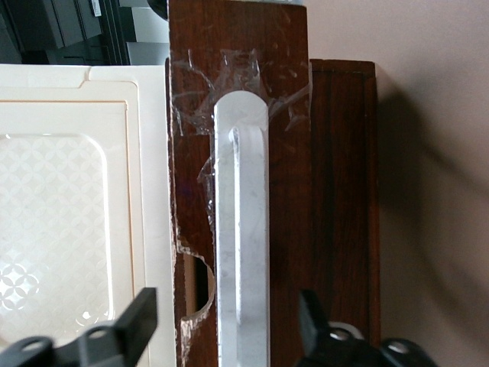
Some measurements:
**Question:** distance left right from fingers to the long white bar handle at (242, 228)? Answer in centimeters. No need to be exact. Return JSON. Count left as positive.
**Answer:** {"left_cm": -1}

